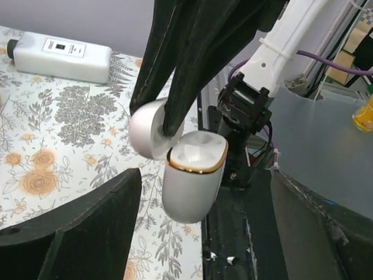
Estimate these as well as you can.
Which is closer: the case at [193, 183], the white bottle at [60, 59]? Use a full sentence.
Weighing the case at [193, 183] against the white bottle at [60, 59] for camera distance, the nearer is the case.
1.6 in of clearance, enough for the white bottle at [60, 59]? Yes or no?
No
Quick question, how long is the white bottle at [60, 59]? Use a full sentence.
Physically, the white bottle at [60, 59] is about 18.1 cm in length.
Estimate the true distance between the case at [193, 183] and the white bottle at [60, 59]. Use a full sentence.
Between the case at [193, 183] and the white bottle at [60, 59], the distance is 53.9 cm.
